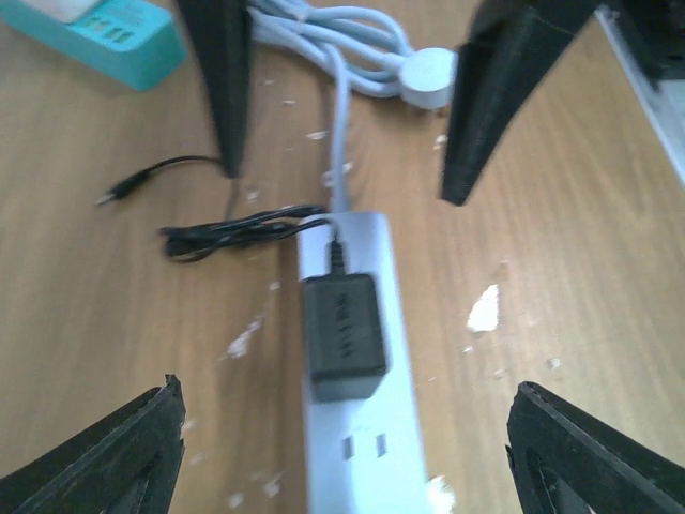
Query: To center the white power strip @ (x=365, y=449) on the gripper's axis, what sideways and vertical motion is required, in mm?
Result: right 9 millimetres, down 62 millimetres
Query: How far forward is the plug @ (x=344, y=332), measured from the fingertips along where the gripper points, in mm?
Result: 38 millimetres
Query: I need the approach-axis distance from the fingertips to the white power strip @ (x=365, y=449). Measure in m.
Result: 0.043 metres
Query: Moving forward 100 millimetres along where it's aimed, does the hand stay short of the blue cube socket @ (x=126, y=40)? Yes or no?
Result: yes
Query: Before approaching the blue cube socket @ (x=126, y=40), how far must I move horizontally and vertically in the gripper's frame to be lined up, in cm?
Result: left 14.0 centimetres, up 8.5 centimetres
